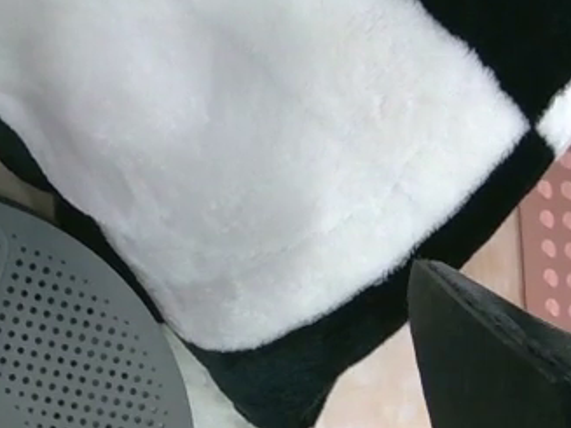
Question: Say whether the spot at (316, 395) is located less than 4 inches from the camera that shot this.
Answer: No.

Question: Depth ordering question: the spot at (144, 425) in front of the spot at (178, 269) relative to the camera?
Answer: No.

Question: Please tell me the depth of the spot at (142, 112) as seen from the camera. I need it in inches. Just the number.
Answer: 8

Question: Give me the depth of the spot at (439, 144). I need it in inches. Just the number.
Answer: 8

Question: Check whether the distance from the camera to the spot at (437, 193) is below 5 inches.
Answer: No.

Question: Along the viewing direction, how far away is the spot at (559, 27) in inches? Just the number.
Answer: 8

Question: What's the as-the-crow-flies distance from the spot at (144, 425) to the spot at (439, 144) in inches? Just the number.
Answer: 5

